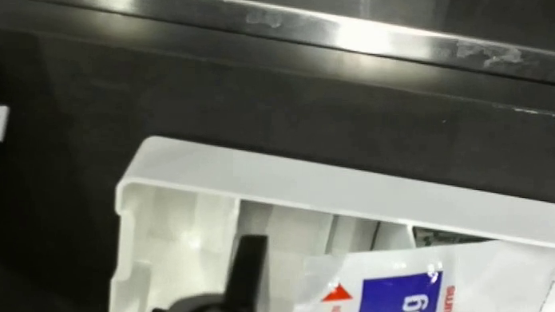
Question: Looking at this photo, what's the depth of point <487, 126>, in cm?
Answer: 24 centimetres

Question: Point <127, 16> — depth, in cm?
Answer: 26 centimetres

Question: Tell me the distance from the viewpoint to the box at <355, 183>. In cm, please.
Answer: 24 centimetres

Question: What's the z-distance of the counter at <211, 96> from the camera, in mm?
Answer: 237 millimetres

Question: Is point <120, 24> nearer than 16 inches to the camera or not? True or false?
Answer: true

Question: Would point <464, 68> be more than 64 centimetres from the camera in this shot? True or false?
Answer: false

